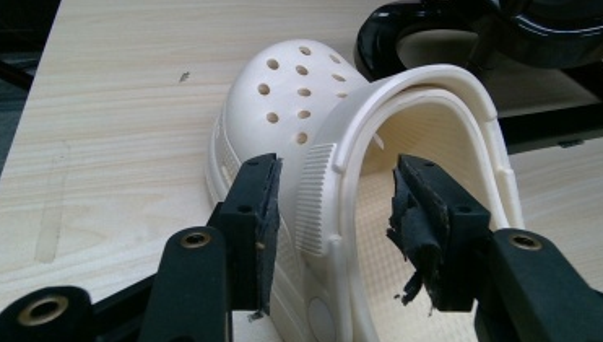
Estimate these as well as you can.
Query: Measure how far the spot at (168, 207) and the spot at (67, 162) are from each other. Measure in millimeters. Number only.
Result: 75
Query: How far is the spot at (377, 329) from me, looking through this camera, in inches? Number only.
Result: 6.7
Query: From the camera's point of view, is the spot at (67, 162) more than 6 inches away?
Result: Yep.
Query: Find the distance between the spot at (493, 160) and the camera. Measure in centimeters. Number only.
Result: 15.1
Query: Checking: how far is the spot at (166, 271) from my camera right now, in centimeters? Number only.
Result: 6.1
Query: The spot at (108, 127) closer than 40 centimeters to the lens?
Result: Yep.
